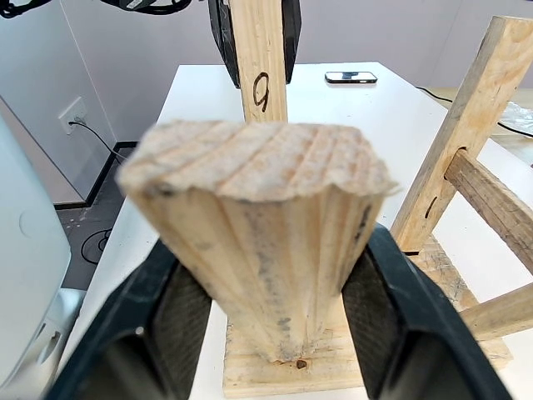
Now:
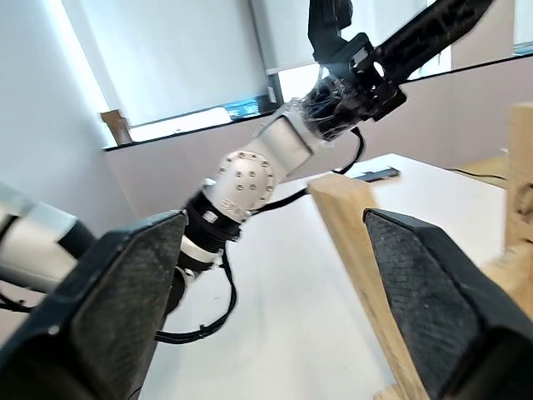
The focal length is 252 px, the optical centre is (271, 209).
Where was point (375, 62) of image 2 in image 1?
out of view
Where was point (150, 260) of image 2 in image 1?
on the gripper
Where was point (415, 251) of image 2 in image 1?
on the gripper
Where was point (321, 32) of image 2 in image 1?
out of view
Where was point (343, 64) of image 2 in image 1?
out of view
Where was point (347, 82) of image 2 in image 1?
out of view
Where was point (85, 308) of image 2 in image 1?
on the gripper
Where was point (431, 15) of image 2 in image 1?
out of view
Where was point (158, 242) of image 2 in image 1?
on the gripper
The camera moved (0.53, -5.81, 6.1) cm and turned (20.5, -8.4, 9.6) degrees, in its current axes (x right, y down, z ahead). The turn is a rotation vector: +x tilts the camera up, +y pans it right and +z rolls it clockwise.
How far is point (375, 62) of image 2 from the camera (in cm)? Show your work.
Same point in image 1: out of view, so can't triangulate
Depth by eye ≈ 18.5 cm
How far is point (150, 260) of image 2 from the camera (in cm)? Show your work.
Same point in image 1: it moves with the camera, so can't triangulate
Depth by eye ≈ 7.4 cm
